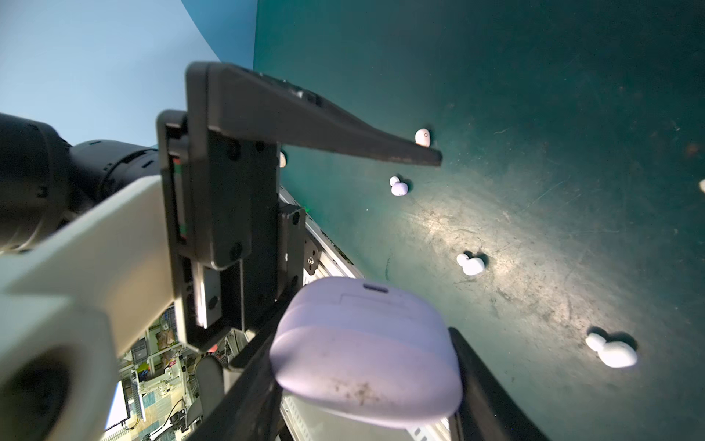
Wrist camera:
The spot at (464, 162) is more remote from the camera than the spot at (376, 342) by 8 inches.
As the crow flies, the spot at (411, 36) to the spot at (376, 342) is 12 inches.
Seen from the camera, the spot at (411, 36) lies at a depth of 11 inches.
